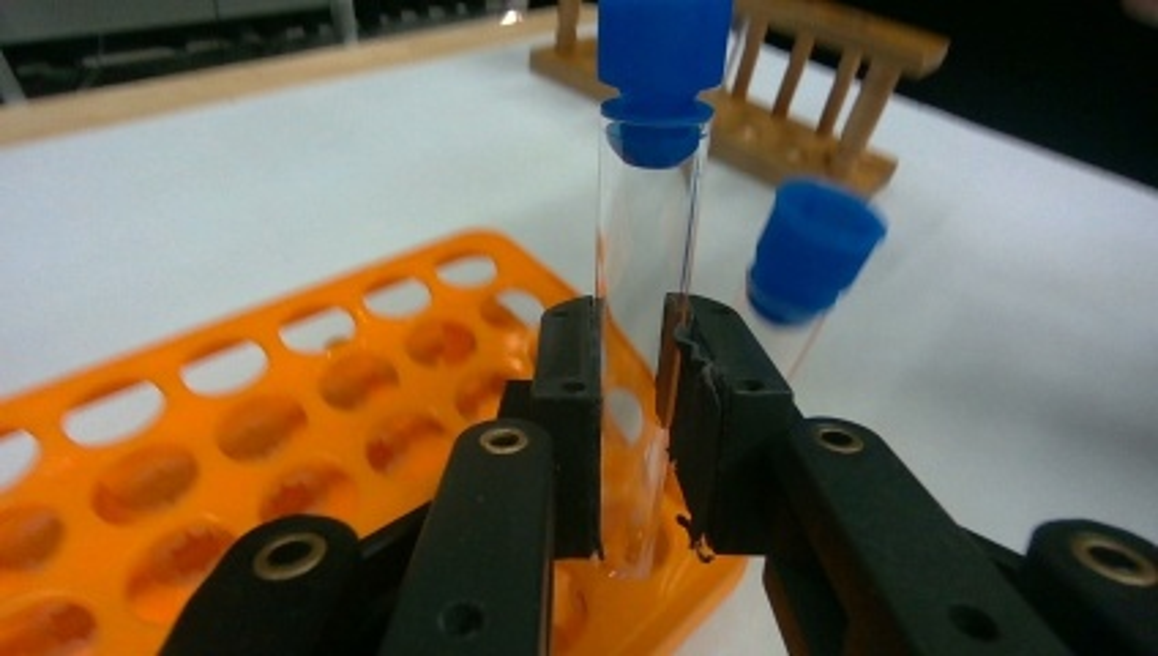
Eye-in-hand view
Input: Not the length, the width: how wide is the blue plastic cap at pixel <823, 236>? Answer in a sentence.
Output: In reality, the blue plastic cap at pixel <823, 236> is 1.4cm wide.
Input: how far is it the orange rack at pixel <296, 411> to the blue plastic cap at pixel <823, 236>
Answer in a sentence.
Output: Between the orange rack at pixel <296, 411> and the blue plastic cap at pixel <823, 236>, the distance is 11.5cm.
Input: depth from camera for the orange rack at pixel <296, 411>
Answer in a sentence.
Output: Judging by eye, the orange rack at pixel <296, 411> is 13.4cm from the camera.
